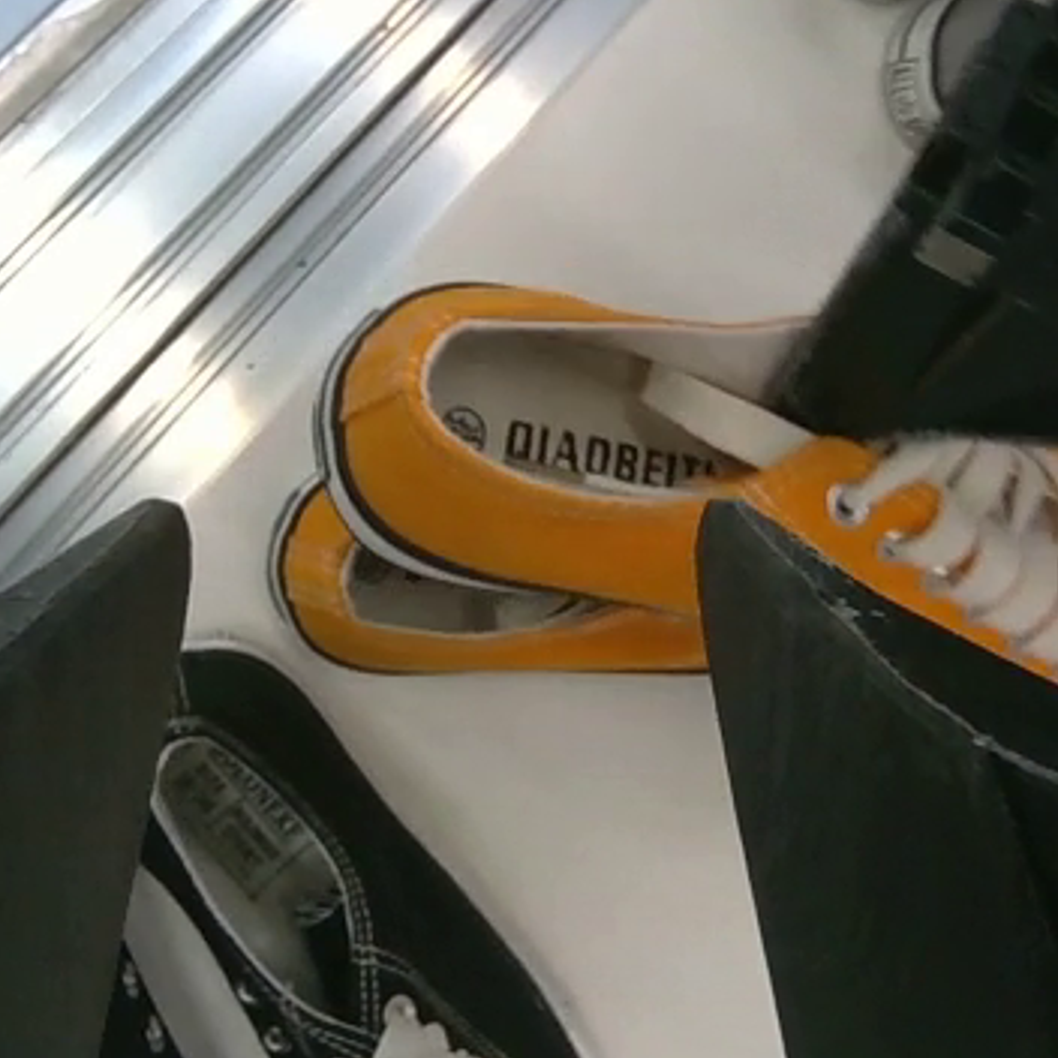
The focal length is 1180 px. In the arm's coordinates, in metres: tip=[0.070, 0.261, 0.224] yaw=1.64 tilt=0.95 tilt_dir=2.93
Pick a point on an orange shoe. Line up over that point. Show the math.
Orange shoe: at (380, 617)
Going straight down, the gripper lands at: (181, 453)
Offset right in the image ≈ 0.043 m
Offset up in the image ≈ -0.042 m
Image right, in the arm's axes = (cos(yaw), sin(yaw)) = (cos(1.64), sin(1.64)) = (-0.069, 0.998)
Image up, in the arm's axes = (-sin(yaw), cos(yaw)) = (-0.998, -0.069)
Move = offset right × image right + offset up × image up = 0.043 × (-0.069, 0.998) + (-0.042) × (-0.998, -0.069) = (0.039, 0.046) m
Target = tip + move = (0.070, 0.261) + (0.039, 0.046) = (0.109, 0.307) m
Distance to move = √(0.039² + 0.046²) = 0.060 m
Lined up to begin with (within 0.02 m)? 0.060 ≥ 0.02, so no
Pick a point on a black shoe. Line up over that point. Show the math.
Black shoe: at (344, 936)
Going straight down, the gripper lands at: (181, 453)
Offset right in the image ≈ 0.031 m
Offset up in the image ≈ -0.121 m
Image right, in the arm's axes = (cos(yaw), sin(yaw)) = (cos(1.64), sin(1.64)) = (-0.069, 0.998)
Image up, in the arm's axes = (-sin(yaw), cos(yaw)) = (-0.998, -0.069)
Move = offset right × image right + offset up × image up = 0.031 × (-0.069, 0.998) + (-0.121) × (-0.998, -0.069) = (0.119, 0.039) m
Target = tip + move = (0.070, 0.261) + (0.119, 0.039) = (0.189, 0.300) m
Distance to move = √(0.119² + 0.039²) = 0.125 m
Lined up to begin with (within 0.02 m)? 0.125 ≥ 0.02, so no
